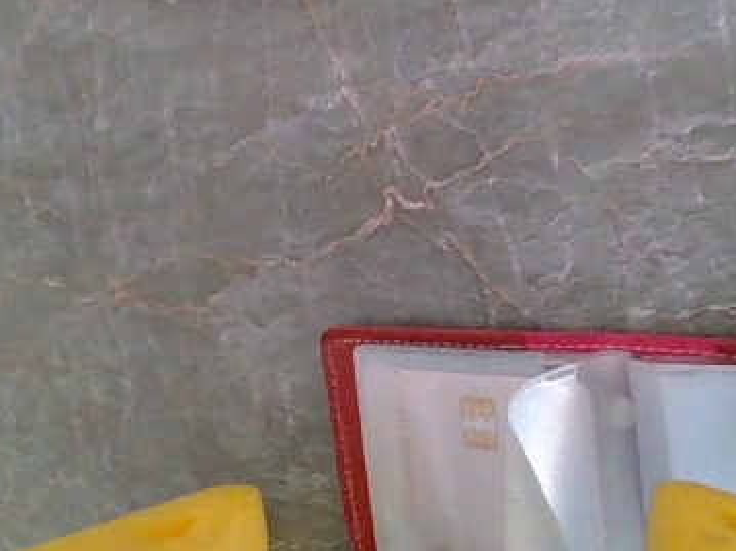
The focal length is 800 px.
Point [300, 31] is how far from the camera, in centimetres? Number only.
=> 20.7
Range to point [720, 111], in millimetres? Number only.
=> 142
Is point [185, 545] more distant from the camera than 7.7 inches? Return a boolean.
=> false
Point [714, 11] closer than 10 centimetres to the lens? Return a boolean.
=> false
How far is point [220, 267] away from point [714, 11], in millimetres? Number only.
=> 156
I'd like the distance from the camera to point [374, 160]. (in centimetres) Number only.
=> 19.8
